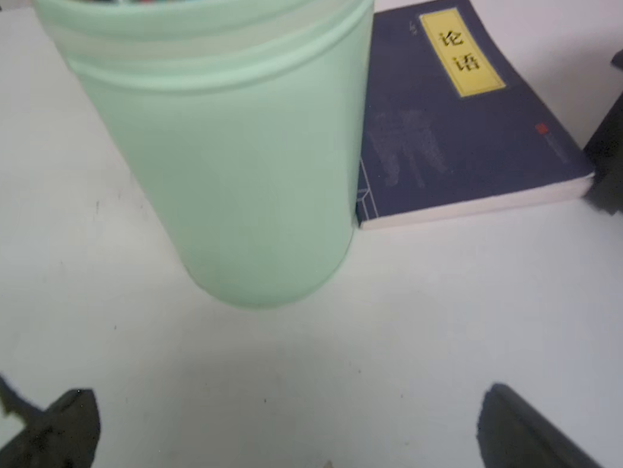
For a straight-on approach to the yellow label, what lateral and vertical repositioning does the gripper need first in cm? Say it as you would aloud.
Right thirteen centimetres / up two centimetres.

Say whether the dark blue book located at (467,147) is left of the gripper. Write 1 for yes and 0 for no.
0

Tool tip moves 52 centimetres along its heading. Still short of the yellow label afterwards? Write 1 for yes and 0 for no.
0

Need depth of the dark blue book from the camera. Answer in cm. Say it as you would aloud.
Twenty-four centimetres.

